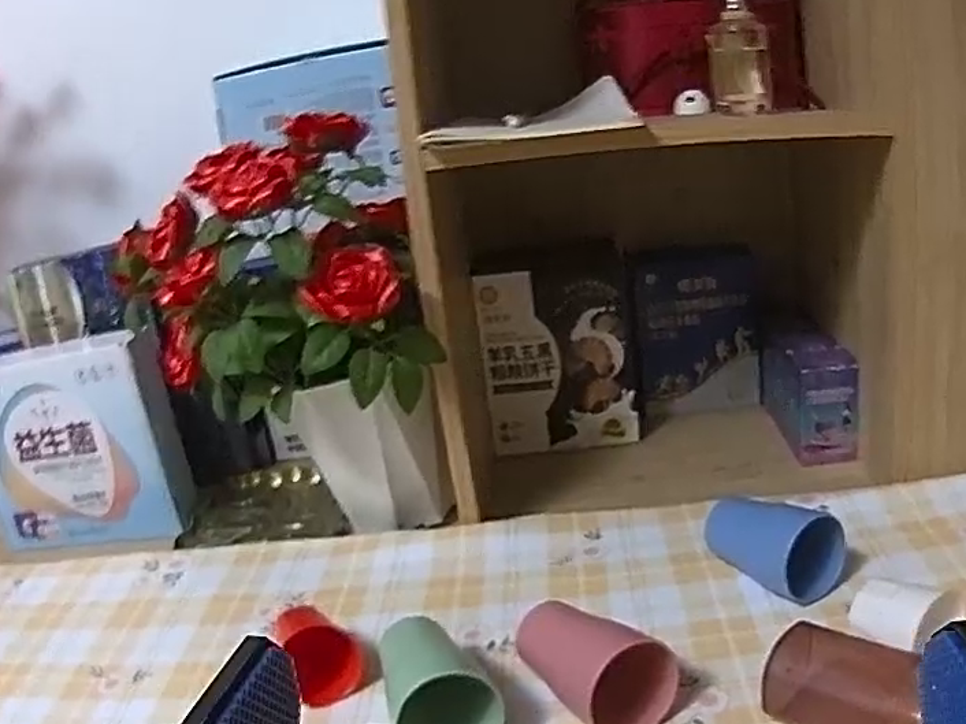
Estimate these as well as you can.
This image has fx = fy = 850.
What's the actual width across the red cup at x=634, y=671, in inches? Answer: 2.5 in.
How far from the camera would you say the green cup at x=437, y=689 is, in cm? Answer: 53.5 cm.
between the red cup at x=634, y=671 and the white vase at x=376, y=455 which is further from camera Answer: The white vase.
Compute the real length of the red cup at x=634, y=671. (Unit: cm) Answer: 11.8 cm.
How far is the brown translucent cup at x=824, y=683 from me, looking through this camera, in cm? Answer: 48.2 cm.
